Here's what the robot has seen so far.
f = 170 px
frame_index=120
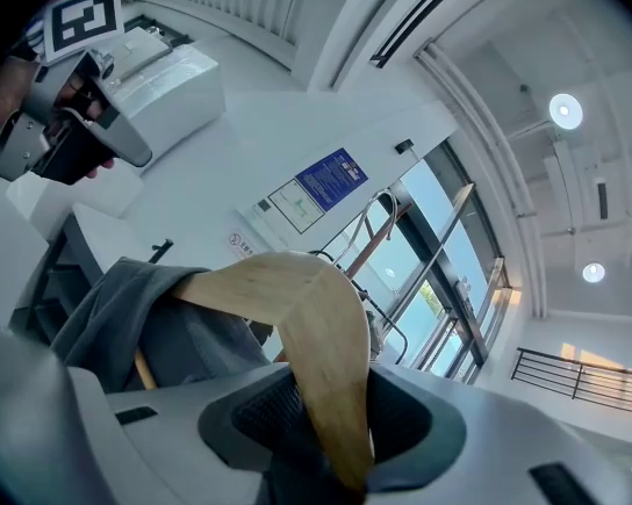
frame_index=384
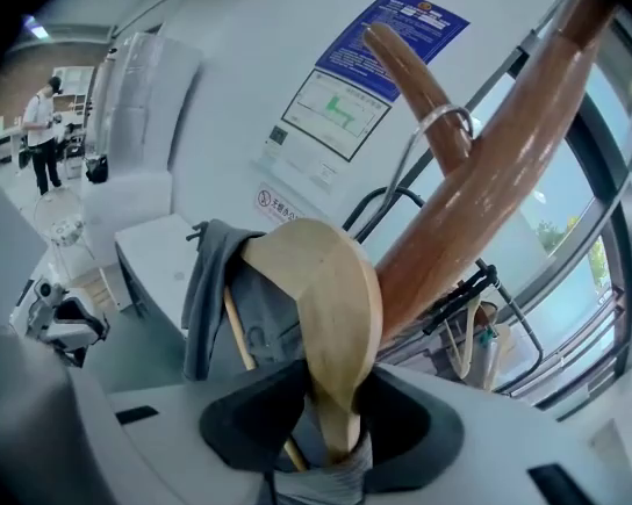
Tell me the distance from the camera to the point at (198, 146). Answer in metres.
Maybe 0.75 m.
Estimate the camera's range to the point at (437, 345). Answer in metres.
That's 0.48 m.
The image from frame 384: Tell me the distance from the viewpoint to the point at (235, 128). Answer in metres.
It's about 0.64 m away.
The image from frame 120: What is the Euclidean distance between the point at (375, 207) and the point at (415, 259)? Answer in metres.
I'd say 0.75 m.
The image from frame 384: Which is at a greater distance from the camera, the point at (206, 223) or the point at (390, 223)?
I'd go with the point at (206, 223).
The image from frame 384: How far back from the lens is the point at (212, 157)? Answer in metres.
Roughly 0.74 m from the viewpoint.
